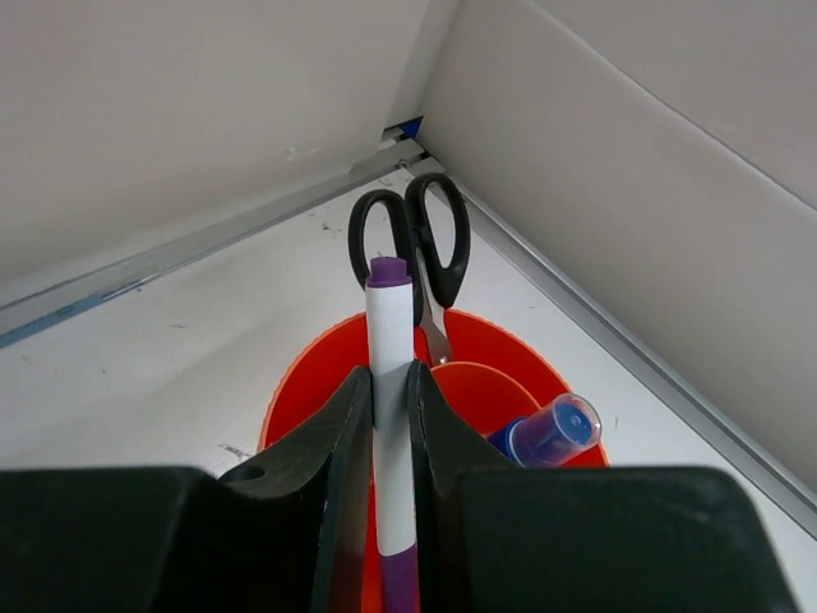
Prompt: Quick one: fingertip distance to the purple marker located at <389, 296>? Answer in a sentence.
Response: Measured at the fingertips, my distance to the purple marker located at <389, 296> is 2.5 centimetres.

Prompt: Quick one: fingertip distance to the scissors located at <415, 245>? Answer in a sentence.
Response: Measured at the fingertips, my distance to the scissors located at <415, 245> is 8.4 centimetres.

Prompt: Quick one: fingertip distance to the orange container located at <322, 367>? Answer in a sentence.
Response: Measured at the fingertips, my distance to the orange container located at <322, 367> is 7.0 centimetres.

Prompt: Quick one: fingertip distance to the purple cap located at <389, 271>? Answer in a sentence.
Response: Measured at the fingertips, my distance to the purple cap located at <389, 271> is 3.2 centimetres.

